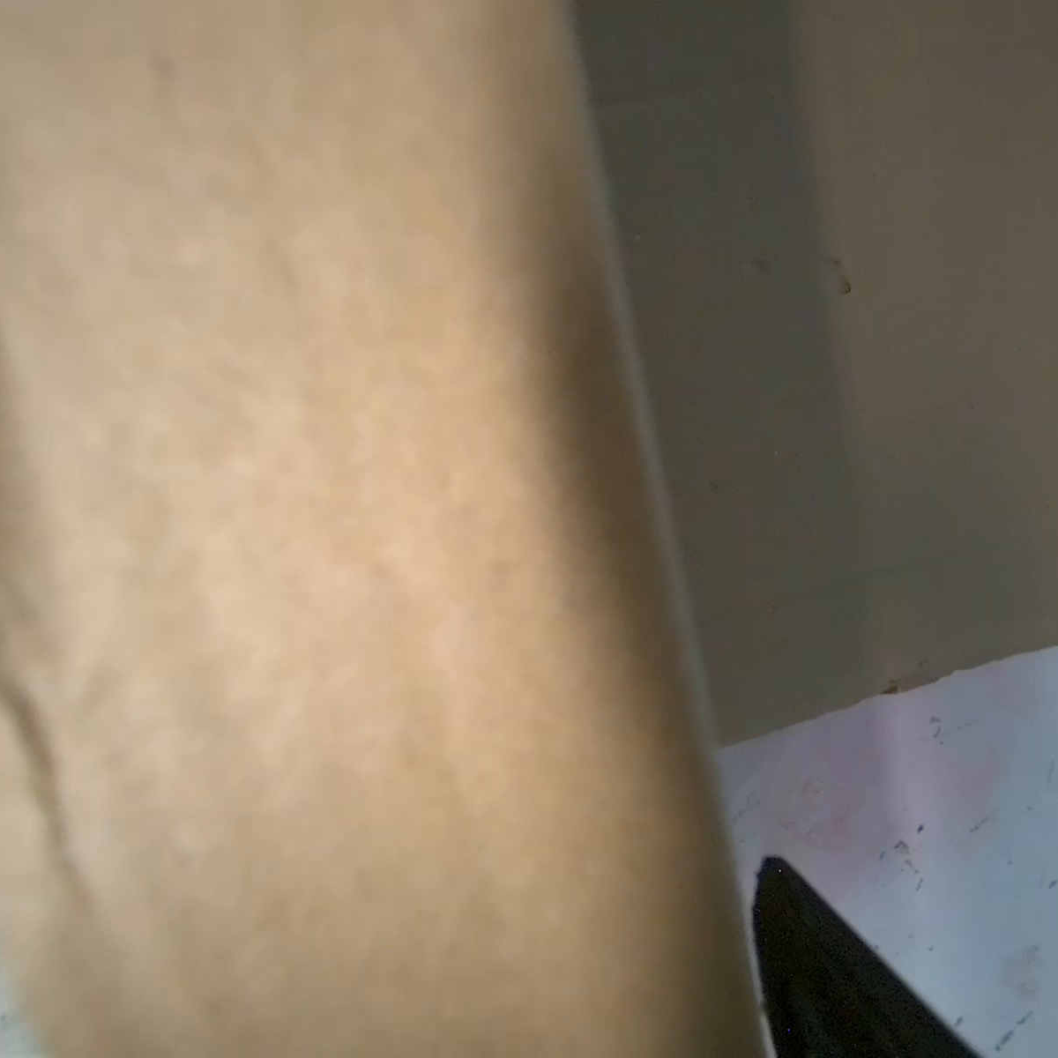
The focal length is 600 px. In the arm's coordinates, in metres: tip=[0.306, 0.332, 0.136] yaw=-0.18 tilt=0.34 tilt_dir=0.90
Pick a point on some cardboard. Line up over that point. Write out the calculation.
Cardboard: at (932, 200)
Where the gripper would land: (457, 645)
Offset right in the image ≈ 0.164 m
Offset up in the image ≈ 0.144 m
Image right, in the arm's axes = (cos(yaw), sin(yaw)) = (cos(-0.18), sin(-0.18)) = (0.984, -0.179)
Image up, in the arm's axes = (-sin(yaw), cos(yaw)) = (0.179, 0.984)
Move = offset right × image right + offset up × image up = 0.164 × (0.984, -0.179) + 0.144 × (0.179, 0.984) = (0.187, 0.112) m
Target = tip + move = (0.306, 0.332) + (0.187, 0.112) = (0.493, 0.444) m
Distance to move = √(0.187² + 0.112²) = 0.218 m
Lined up before the move (within 0.02 m)? 0.218 ≥ 0.02, so no
